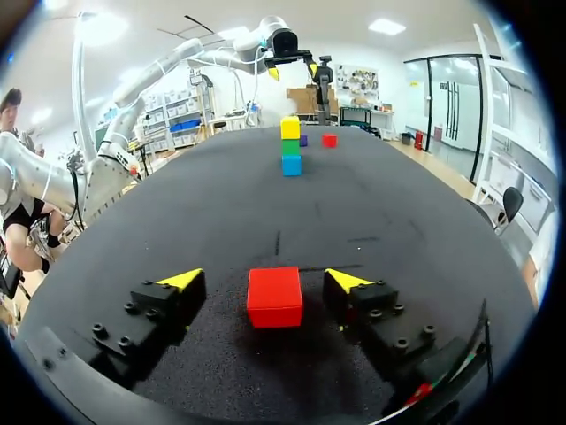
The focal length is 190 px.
Measure the red cube at (273, 299) to point (183, 76), straight line. [feet] Digits only.
Answer: 17.6
Between point (229, 119) and point (396, 141), how far is it? [feet] Digits only.
Answer: 13.5
Is the camera more than 10 ft away from point (229, 119)?
Answer: no
Which one is more distant from the lens: point (322, 205) or point (183, 76)?
Answer: point (183, 76)
Figure out whether the red cube at (273, 299) or point (396, 141) is nearer the camera.
Answer: red cube at (273, 299)
is point (288, 96) closer than 20 ft to the camera
Answer: yes
Along the viewing direction, how far away is point (159, 119)? [feet] Digits only.
Answer: 13.8
Could you estimate how far point (131, 268) is from the camera? [feet] Digits only.
Answer: 0.5
